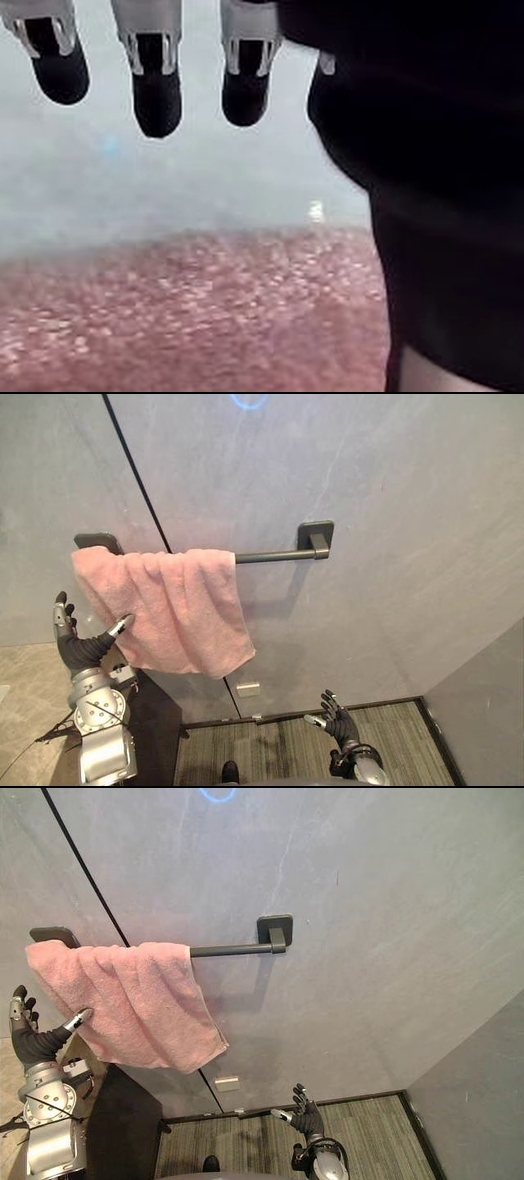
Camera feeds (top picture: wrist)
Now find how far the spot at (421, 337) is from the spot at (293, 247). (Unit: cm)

I'd say 10.4 cm.

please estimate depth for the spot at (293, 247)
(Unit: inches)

The camera is 7.0 in from the spot at (293, 247).

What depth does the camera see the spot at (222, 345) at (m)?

Approximately 0.154 m.

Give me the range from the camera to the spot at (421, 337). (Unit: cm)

Its depth is about 7.3 cm.

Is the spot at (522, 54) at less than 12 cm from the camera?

yes

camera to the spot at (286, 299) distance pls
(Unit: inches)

6.5 in, roughly.

